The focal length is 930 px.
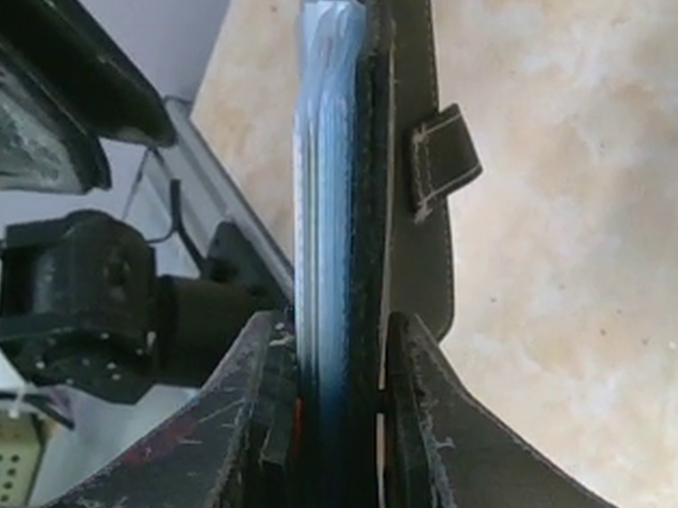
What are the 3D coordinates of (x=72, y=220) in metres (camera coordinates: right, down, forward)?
(-0.138, -0.018, 0.485)

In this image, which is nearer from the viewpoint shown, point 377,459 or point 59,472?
point 377,459

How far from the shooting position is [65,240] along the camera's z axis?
0.477 meters

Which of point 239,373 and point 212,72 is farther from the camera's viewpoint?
point 212,72

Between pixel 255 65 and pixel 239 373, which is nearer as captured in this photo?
pixel 239 373

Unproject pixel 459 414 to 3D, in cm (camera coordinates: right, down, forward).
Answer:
(1.3, 1.7, 10.0)

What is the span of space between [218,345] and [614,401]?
254 millimetres

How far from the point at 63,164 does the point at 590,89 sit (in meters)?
0.240

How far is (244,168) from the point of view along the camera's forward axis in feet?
2.069

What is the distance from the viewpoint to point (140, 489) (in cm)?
8.0

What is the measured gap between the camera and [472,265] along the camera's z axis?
40.4cm

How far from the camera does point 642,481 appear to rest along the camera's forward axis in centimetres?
30.9

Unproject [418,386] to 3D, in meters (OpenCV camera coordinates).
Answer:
(0.009, 0.015, 0.108)

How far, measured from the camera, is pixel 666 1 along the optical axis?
1.084 feet

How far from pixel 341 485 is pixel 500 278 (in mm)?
283

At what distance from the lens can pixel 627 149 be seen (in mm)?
336

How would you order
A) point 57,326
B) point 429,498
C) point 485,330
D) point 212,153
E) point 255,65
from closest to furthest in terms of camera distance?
point 429,498, point 485,330, point 57,326, point 255,65, point 212,153

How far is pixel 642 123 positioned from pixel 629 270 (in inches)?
2.10

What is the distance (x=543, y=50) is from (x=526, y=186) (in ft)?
0.191

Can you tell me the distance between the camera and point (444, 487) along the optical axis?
3.18 inches

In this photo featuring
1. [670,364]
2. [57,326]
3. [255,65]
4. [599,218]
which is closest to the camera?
[670,364]

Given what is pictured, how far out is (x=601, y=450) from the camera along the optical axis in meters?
0.327

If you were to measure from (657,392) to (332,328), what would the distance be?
22.8 cm
